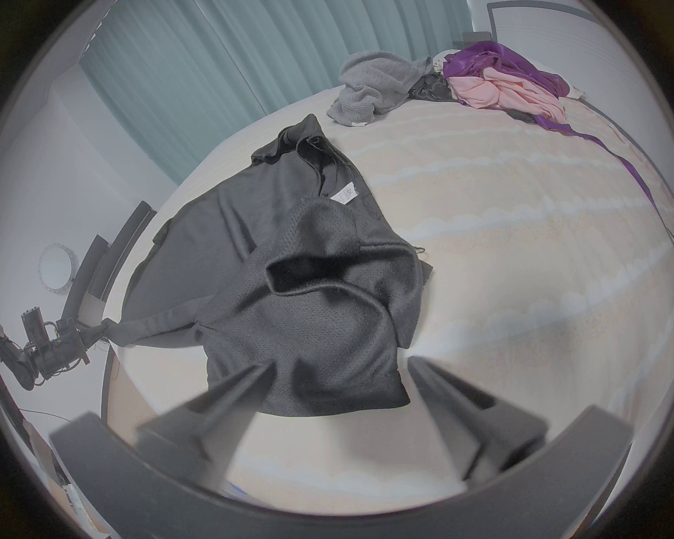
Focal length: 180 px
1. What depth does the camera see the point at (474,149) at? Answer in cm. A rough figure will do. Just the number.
15
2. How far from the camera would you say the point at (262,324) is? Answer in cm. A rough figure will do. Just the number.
12
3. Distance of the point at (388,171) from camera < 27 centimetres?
Yes.
